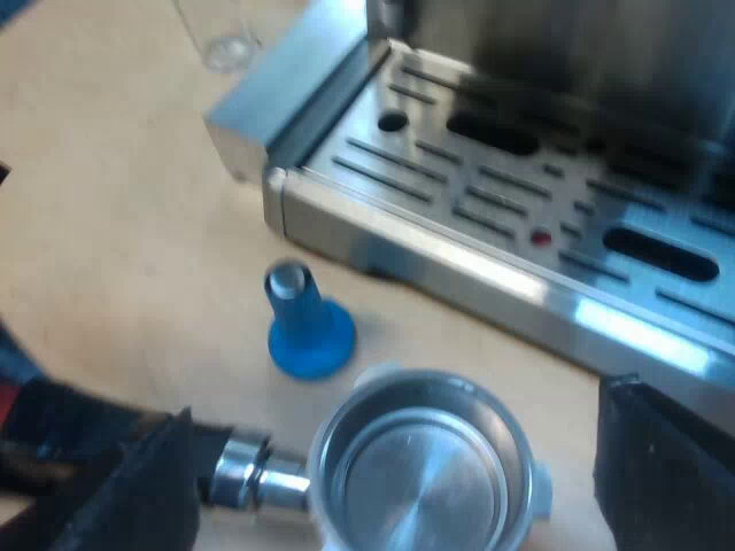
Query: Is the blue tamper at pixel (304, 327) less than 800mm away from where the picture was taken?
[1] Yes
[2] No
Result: [1]
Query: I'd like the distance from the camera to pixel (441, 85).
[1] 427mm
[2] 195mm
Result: [1]
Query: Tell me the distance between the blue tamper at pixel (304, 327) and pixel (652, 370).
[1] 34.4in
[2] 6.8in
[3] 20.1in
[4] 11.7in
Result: [2]
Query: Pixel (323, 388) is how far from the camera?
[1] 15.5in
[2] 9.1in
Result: [1]
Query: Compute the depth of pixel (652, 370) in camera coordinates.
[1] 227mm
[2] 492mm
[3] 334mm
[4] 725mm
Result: [3]
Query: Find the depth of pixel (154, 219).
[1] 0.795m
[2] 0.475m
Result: [2]
